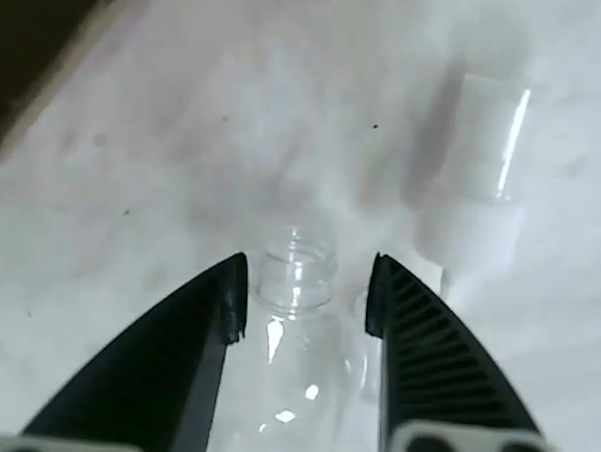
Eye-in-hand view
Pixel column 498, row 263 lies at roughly 139 mm from the camera.
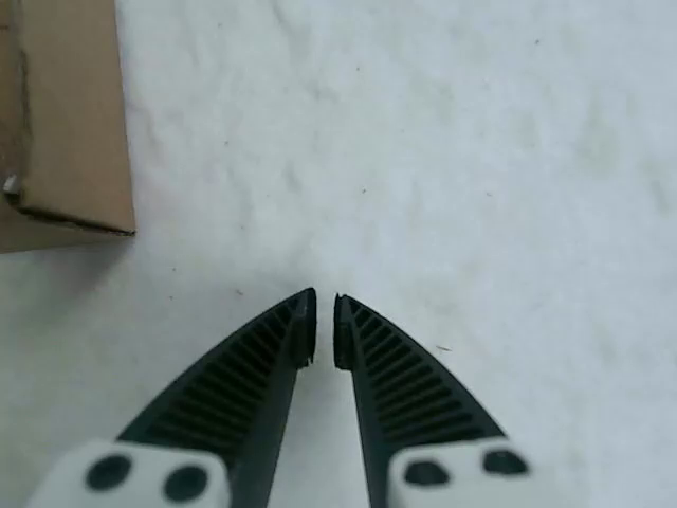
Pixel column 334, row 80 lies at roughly 185 mm from the camera.
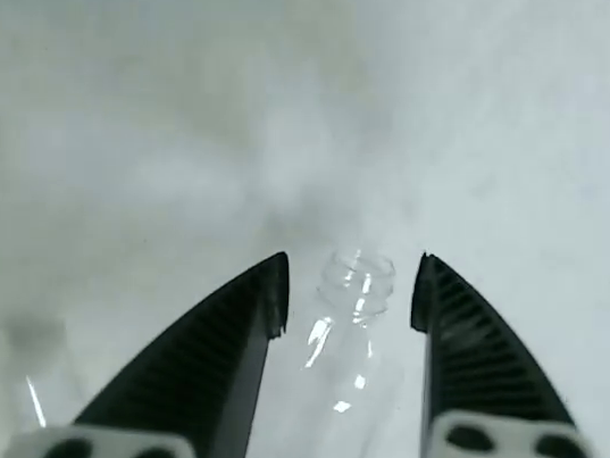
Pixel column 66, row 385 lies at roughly 160 mm from the camera.
